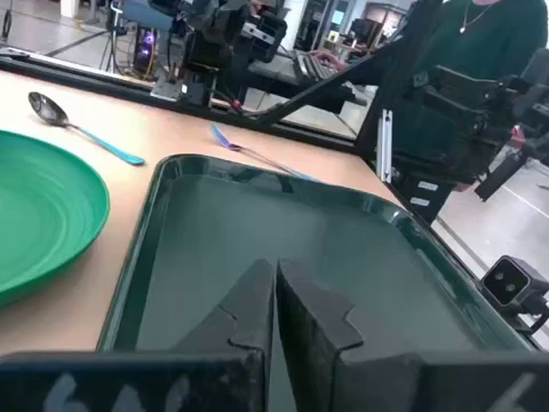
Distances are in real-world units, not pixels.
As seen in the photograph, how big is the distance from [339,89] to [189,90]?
29.0 centimetres

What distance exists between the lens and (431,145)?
865 millimetres

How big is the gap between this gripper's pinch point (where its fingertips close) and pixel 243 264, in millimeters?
245

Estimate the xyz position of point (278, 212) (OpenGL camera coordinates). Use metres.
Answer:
(0.004, -0.008, -0.460)

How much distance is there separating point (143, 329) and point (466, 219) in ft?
9.503

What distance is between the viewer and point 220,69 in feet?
2.205

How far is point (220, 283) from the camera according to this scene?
0.318 m

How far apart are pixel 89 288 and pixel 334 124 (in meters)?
0.712

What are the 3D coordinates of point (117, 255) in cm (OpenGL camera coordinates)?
(-13.6, -4.3, -30.8)

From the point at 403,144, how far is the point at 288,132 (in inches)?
10.59

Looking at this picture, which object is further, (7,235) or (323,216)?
(323,216)

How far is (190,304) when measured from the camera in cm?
28.5

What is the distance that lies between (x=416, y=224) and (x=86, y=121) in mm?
494

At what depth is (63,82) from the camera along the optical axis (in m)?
0.620

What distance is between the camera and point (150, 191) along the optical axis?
383 millimetres

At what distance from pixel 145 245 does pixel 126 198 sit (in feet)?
0.319

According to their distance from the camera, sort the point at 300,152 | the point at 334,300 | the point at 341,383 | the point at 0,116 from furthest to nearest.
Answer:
the point at 300,152 > the point at 0,116 > the point at 334,300 > the point at 341,383

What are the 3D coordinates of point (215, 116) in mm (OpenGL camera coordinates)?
(-112, 169, -693)

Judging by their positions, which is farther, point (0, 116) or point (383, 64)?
point (383, 64)

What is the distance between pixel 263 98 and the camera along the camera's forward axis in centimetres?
103.3

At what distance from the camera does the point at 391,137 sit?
774mm

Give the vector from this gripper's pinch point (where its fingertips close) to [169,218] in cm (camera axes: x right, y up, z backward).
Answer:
(-10.9, 0.8, -26.7)

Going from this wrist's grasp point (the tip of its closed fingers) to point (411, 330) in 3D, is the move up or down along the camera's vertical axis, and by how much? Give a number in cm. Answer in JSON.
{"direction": "down", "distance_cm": 9.4}

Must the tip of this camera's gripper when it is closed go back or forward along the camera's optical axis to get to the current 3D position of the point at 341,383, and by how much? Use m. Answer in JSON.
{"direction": "back", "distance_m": 0.053}

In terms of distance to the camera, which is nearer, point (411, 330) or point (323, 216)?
point (411, 330)

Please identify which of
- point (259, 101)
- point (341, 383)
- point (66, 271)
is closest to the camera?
point (341, 383)

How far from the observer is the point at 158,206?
0.375 meters
